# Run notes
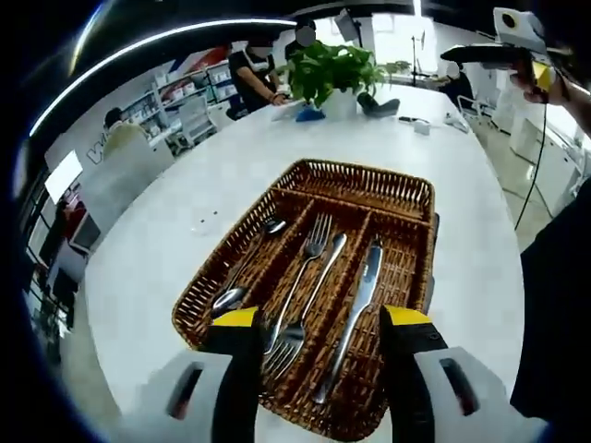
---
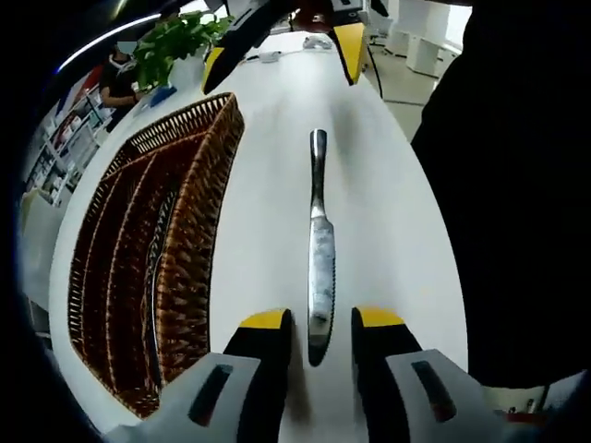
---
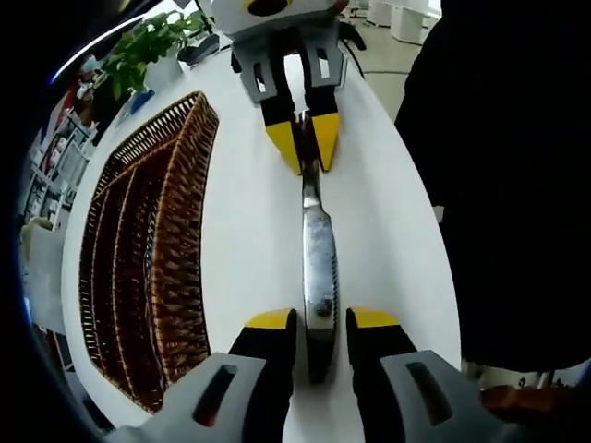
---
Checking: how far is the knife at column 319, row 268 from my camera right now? ~0.127m
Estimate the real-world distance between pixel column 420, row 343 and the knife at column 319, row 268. ~0.094m
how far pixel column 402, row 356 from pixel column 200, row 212 ~0.185m
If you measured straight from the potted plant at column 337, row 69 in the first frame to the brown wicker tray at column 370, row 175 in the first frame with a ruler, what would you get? ~0.421m
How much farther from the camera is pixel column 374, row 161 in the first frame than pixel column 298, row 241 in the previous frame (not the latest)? 0.270m
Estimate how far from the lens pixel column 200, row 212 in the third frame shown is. ~0.159m
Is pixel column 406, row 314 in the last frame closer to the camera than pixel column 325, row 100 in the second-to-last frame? yes
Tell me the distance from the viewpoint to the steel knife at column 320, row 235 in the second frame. ~0.146m
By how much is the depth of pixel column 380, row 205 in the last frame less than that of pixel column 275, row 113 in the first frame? 0.695m
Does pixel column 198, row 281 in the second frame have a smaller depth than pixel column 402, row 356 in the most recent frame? no
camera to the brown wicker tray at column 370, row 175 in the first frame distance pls ~0.316m
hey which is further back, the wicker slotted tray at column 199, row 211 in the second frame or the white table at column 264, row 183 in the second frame the white table
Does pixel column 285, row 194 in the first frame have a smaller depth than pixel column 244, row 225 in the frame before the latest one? no
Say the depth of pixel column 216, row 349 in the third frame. ~0.119m
